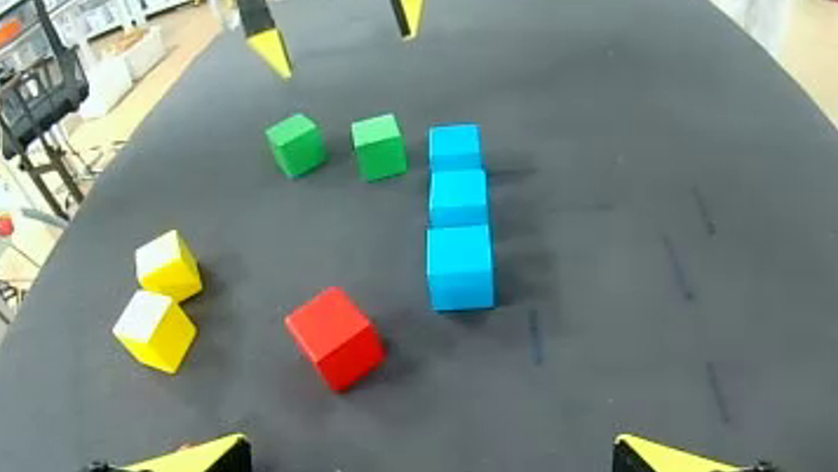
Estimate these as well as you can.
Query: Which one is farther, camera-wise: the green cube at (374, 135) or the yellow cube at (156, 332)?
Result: green cube
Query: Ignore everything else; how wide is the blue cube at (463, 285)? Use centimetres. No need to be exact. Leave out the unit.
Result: 3
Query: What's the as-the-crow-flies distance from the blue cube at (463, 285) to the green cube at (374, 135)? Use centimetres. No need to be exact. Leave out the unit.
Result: 13
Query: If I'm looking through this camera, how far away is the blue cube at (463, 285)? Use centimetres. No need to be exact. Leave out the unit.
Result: 23
